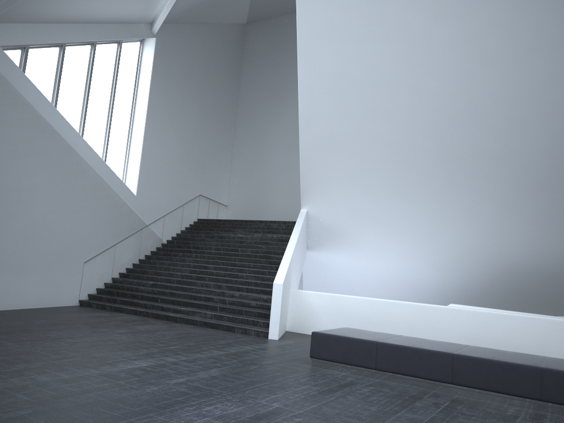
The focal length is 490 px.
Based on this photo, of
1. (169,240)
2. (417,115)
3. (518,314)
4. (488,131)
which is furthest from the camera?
(169,240)

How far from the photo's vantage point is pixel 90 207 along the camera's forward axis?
14773mm

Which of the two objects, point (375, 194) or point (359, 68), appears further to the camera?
point (375, 194)

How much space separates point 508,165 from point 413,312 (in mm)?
4029

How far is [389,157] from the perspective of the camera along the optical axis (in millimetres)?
13171

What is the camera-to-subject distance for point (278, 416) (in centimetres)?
519

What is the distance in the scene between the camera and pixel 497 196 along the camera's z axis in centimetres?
1199

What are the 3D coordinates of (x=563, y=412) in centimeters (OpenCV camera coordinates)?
(365, 261, 634)

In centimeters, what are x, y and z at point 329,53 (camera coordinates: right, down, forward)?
(117, -388, 1197)

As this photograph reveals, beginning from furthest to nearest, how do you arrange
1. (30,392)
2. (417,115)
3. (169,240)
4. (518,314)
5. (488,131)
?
(169,240) > (417,115) > (488,131) > (518,314) > (30,392)

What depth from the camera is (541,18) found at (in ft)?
28.9

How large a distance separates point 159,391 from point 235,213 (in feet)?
63.9

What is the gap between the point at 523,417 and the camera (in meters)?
6.07

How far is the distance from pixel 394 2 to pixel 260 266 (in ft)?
27.9

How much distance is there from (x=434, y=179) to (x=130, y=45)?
11.6m

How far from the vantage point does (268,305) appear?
40.6 feet

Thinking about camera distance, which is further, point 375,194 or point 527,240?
point 375,194

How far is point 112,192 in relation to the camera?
15780 mm

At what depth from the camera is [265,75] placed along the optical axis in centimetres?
2546

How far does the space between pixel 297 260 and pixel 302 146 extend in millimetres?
3447

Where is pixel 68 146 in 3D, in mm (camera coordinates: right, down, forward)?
(-5993, -1828, 13680)

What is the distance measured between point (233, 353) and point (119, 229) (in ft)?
29.6
